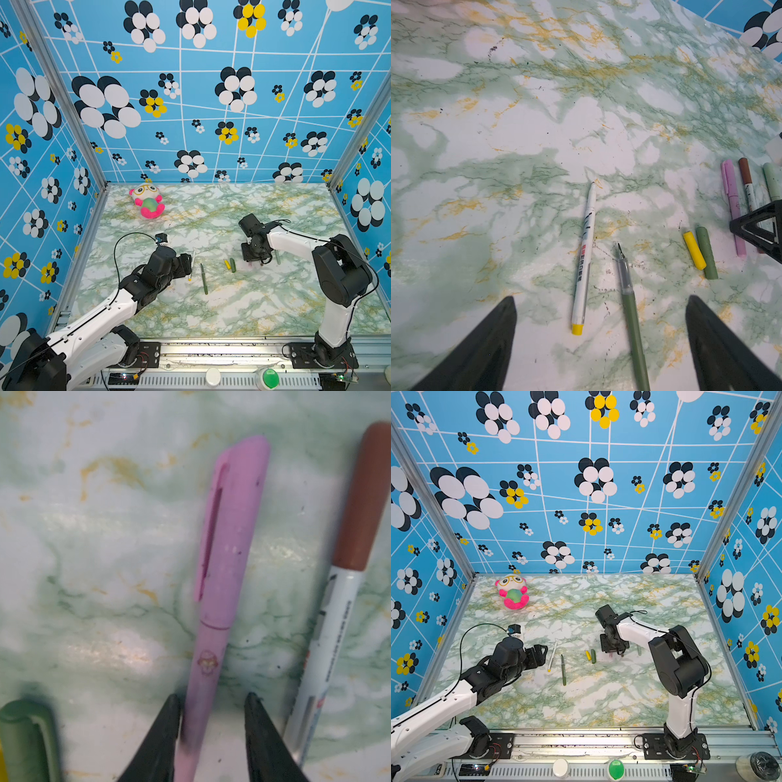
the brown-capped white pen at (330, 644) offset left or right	4 centimetres to the right
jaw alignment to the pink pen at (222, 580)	0 centimetres to the right, then 5 centimetres up
